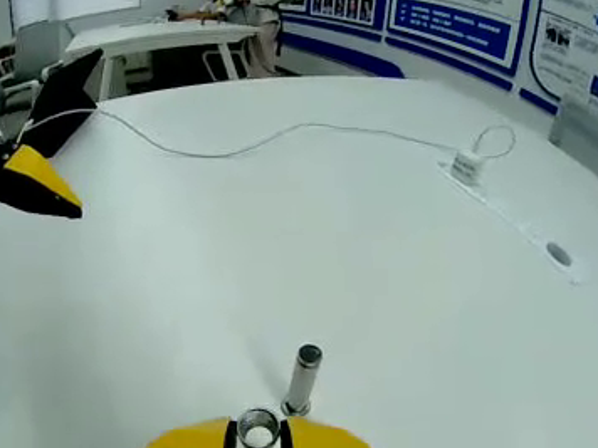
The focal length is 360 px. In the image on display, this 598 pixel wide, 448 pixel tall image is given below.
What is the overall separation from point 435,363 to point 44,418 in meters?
0.256

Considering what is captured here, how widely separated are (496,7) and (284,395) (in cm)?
244.7

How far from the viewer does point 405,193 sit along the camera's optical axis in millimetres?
399

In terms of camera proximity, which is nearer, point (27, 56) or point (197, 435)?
point (197, 435)

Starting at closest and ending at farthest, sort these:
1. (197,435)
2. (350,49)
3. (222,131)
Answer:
(197,435) < (222,131) < (350,49)

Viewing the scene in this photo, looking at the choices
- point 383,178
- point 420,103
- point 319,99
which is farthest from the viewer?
point 420,103

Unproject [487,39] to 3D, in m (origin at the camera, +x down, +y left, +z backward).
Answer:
(-1.202, -1.241, -1.825)

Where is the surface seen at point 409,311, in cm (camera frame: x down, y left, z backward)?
(6.5, -8.5, -25.5)

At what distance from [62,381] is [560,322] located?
1.332 ft

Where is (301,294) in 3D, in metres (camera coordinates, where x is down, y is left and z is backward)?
(0.052, -0.002, -0.257)

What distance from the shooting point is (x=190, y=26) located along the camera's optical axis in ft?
6.829

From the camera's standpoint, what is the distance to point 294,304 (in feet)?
0.814

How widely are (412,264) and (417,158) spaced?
241mm

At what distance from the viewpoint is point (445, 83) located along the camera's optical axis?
2262 mm

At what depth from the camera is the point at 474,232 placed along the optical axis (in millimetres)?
356

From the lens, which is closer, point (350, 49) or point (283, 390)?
point (283, 390)

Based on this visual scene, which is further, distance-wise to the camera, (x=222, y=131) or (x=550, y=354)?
(x=222, y=131)

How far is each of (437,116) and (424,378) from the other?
63.6 cm

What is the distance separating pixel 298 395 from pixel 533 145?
2.749 ft

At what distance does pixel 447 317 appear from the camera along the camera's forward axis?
25.3 centimetres

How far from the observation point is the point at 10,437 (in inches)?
4.99

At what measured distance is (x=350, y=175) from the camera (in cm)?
41.6

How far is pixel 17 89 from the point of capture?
1.591 m
